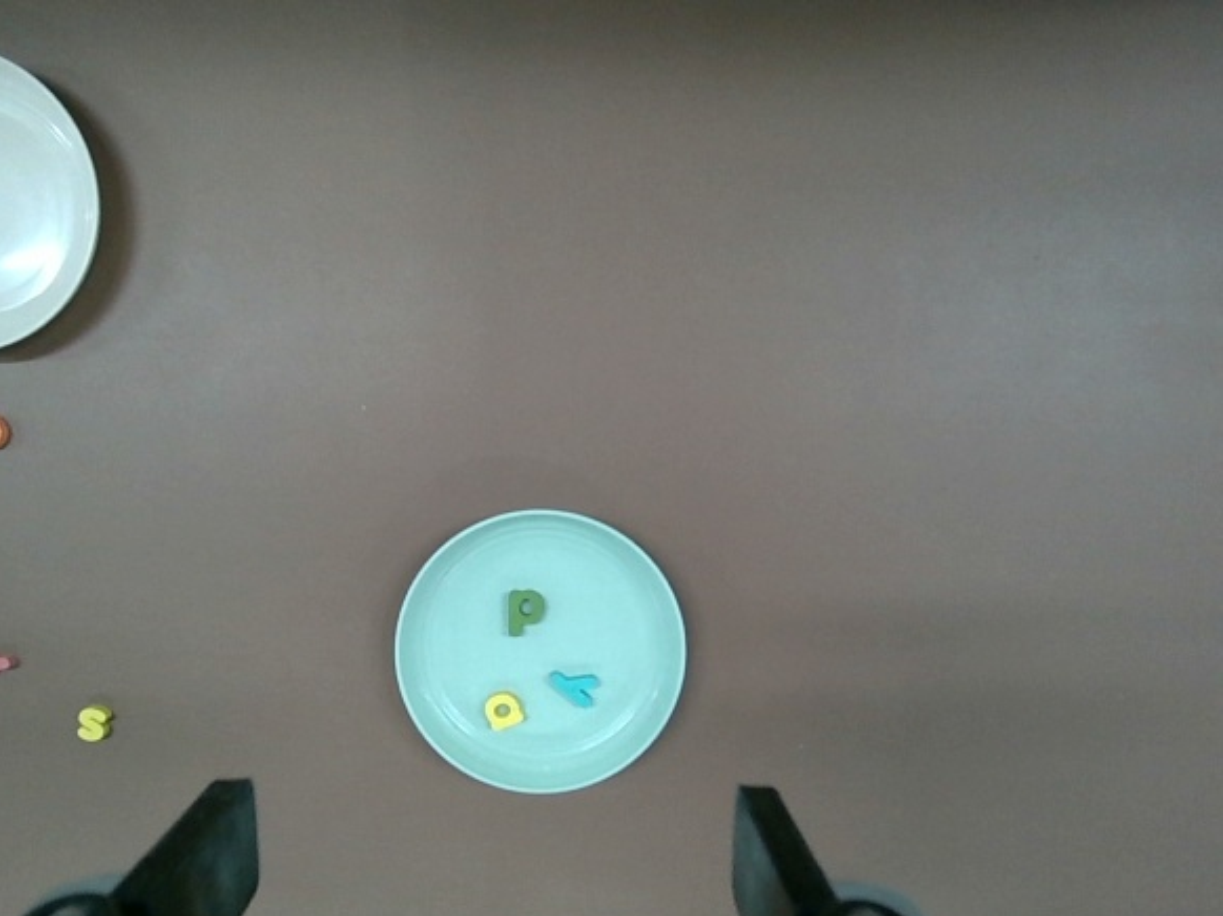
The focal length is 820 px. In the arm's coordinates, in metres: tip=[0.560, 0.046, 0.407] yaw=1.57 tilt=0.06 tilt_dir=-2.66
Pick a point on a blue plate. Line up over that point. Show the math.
Blue plate: pixel (539, 618)
Where the gripper would land: (550, 555)
Gap right in the picture ≈ -0.008 m
Gap up in the picture ≈ -0.045 m
Picture right, in the arm's axes = (cos(yaw), sin(yaw)) = (cos(1.57), sin(1.57)) = (0.001, 1.000)
Picture up, in the arm's axes = (-sin(yaw), cos(yaw)) = (-1.000, 0.001)
Move = gap right * picture right + gap up * picture up = -0.008 * (0.001, 1.000) + (-0.045) * (-1.000, 0.001) = (0.045, -0.008) m
Goal = tip + move = (0.560, 0.046) + (0.045, -0.008) = (0.605, 0.038) m
Distance to move = sqrt(0.045^2 + (-0.008)^2) = 0.046 m
Lined up before moving (within 0.02 m)? 0.046 >= 0.02, so no
